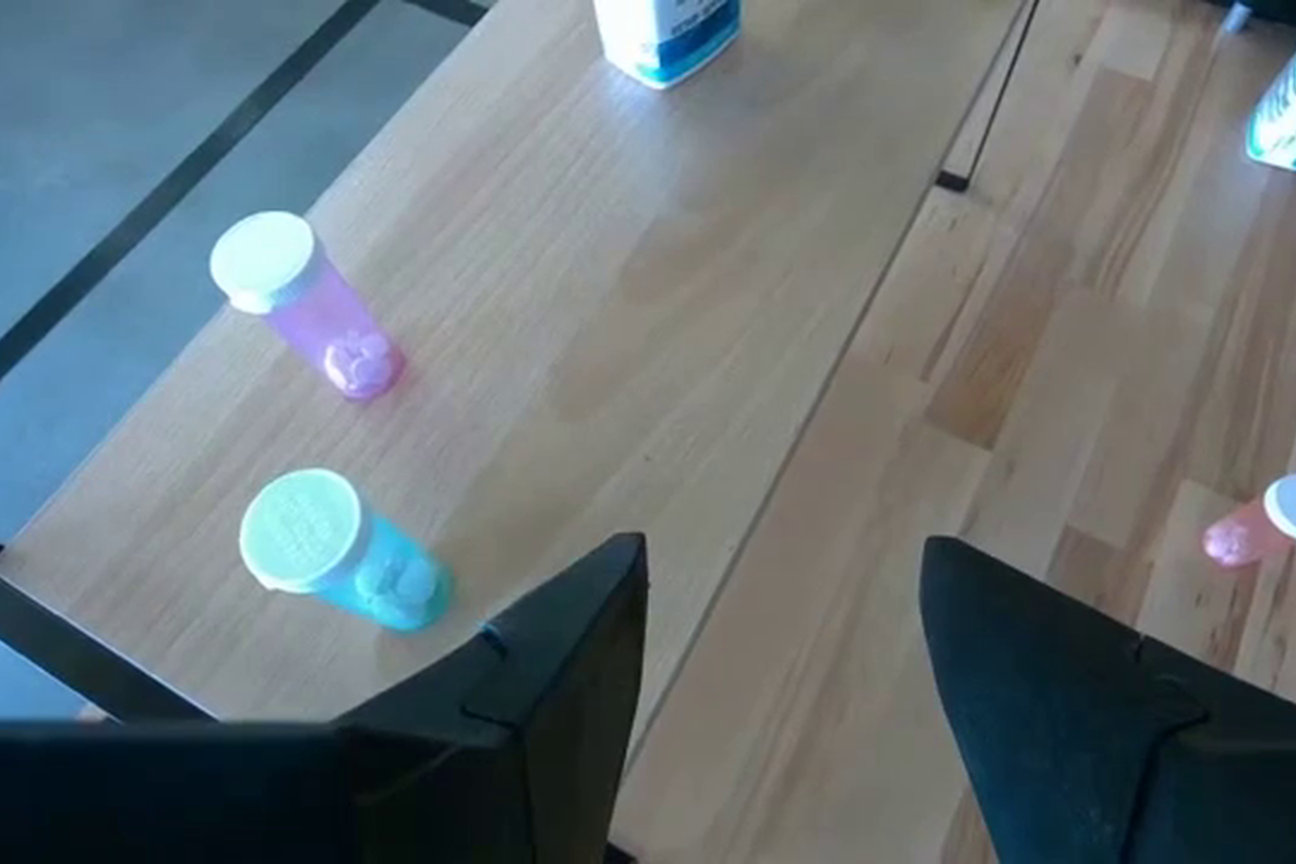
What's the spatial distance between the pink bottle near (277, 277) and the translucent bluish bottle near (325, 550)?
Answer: Roughly 0.075m.
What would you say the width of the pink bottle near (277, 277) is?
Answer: Roughly 0.022m.
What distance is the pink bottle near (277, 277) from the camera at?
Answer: Roughly 0.192m.
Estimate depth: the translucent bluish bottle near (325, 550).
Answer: Roughly 0.162m.
